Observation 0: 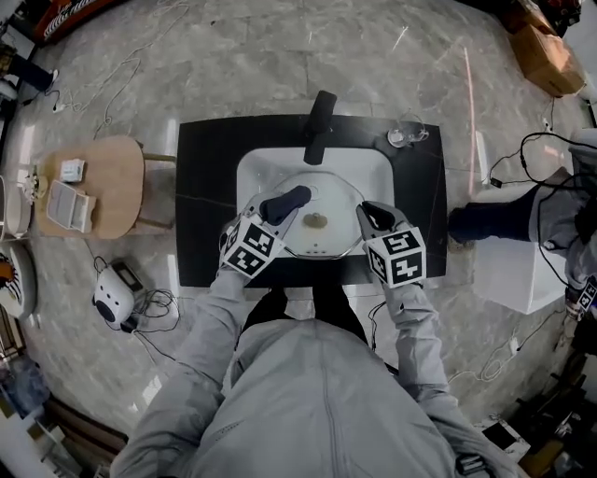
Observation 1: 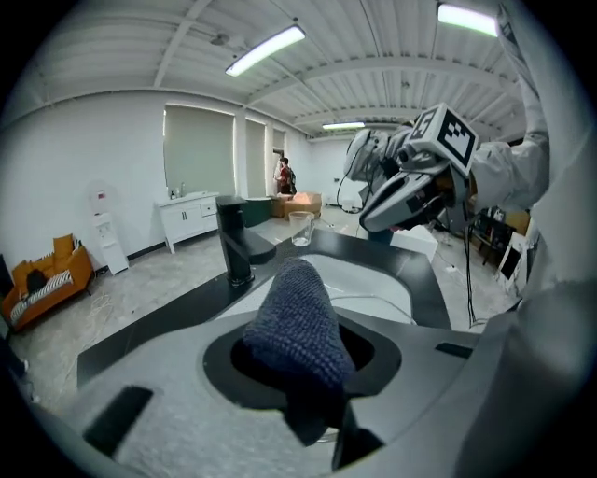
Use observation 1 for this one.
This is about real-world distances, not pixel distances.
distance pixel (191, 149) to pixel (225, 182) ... 0.99 m.
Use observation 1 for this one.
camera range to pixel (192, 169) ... 2.12 m.
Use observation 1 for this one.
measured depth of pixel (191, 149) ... 1.97 m.
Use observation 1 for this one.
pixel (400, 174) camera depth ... 0.19 m.
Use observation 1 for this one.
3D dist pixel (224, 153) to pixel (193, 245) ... 2.03 m.
